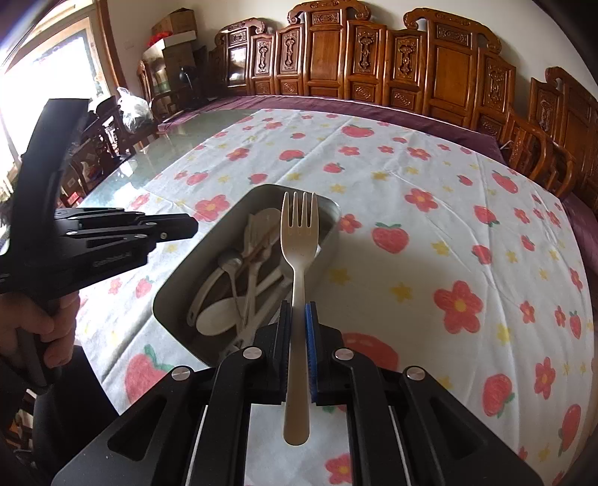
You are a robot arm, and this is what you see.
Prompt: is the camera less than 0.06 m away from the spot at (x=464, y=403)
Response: no

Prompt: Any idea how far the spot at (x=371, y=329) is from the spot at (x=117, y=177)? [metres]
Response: around 0.813 m

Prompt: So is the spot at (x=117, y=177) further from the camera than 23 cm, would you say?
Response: yes

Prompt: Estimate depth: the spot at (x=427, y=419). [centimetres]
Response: around 4.4 cm

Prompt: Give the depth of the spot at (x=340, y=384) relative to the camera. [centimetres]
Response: around 6.8 cm

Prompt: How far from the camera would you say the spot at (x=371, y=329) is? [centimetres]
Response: around 21.2 cm

